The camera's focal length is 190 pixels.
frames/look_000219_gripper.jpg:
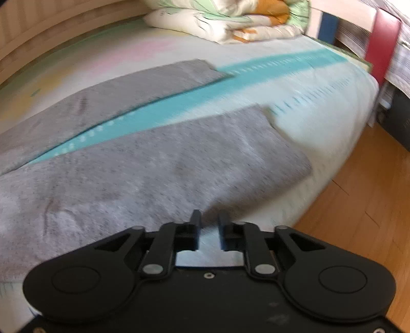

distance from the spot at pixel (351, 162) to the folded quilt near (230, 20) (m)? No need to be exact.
roughly 0.74 m
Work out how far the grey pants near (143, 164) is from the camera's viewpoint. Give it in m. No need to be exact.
roughly 0.21 m
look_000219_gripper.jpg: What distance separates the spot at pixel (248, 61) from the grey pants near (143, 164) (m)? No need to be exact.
roughly 0.36 m
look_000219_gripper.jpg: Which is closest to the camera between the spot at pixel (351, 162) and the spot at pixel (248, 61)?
the spot at pixel (248, 61)
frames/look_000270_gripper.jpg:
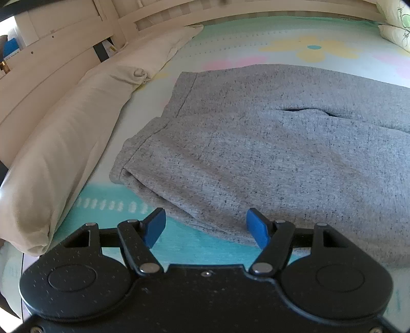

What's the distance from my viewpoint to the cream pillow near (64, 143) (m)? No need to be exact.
roughly 0.25 m
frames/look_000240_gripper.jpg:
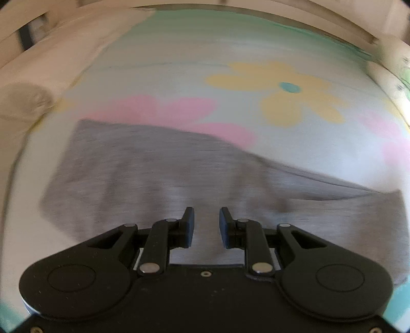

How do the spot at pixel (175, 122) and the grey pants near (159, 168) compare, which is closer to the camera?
the grey pants near (159, 168)
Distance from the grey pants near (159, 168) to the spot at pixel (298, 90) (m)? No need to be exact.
roughly 0.34 m
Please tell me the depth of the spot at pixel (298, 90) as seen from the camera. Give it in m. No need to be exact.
roughly 0.37 m
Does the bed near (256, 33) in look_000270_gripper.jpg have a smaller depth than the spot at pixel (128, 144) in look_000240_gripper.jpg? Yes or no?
no
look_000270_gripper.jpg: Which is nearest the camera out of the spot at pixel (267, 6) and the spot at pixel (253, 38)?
the spot at pixel (253, 38)
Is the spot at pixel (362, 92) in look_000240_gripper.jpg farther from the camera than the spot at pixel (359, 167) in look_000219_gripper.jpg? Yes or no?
no
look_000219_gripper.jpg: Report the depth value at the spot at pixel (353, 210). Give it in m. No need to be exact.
roughly 0.55 m
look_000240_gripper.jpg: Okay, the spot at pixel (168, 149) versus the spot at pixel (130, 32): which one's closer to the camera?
the spot at pixel (168, 149)
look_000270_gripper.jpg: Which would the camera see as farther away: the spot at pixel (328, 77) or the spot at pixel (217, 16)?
the spot at pixel (217, 16)
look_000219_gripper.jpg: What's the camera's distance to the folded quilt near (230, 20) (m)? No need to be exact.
roughly 0.45 m
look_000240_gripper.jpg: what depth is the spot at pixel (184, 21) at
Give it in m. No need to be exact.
roughly 0.58 m
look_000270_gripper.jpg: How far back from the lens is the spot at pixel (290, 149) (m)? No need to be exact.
roughly 0.20 m
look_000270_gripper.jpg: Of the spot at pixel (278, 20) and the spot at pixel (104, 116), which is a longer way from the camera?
the spot at pixel (278, 20)
